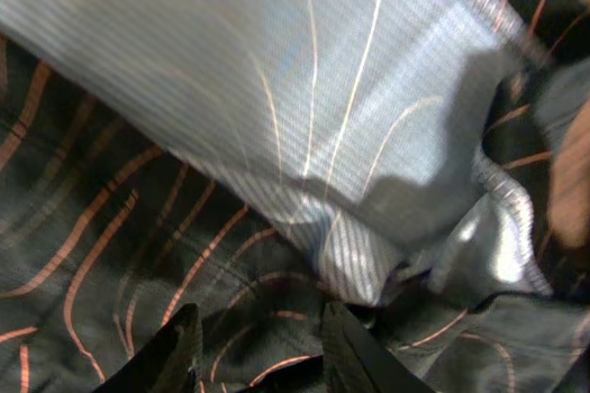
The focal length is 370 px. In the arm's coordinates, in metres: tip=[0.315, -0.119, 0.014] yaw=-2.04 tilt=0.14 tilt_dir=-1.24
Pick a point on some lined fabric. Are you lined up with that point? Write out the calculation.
Lined fabric: at (72, 222)
Going straight down, the gripper lands at: (253, 291)
Error right in the image ≈ -0.053 m
Error up in the image ≈ 0.023 m
Image right, in the arm's axes = (cos(yaw), sin(yaw)) = (cos(-2.04), sin(-2.04)) = (-0.452, -0.892)
Image up, in the arm's axes = (-sin(yaw), cos(yaw)) = (0.892, -0.452)
Move = error right × image right + error up × image up = -0.053 × (-0.452, -0.892) + 0.023 × (0.892, -0.452) = (0.044, 0.037) m
Target = tip + move = (0.315, -0.119) + (0.044, 0.037) = (0.359, -0.082) m
Distance to move = √(0.044² + 0.037²) = 0.057 m
Lined up (within 0.02 m)? 0.057 ≥ 0.02, so no
